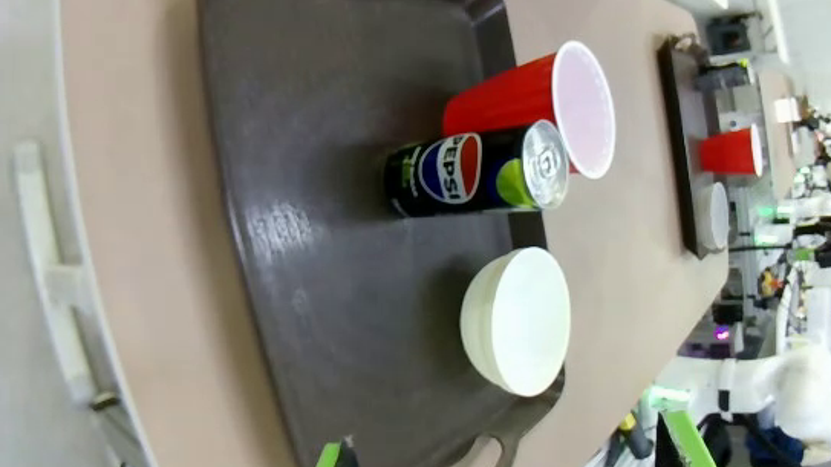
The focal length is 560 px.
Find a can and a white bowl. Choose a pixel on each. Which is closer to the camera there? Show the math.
Can: at (476, 170), depth: about 31.2 cm
White bowl: at (514, 320), depth: about 39.5 cm
Compare the depths: 31.2 < 39.5
Closer to the camera: can
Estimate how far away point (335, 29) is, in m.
0.342
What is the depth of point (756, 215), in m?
2.514
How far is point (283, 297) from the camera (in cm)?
30.3
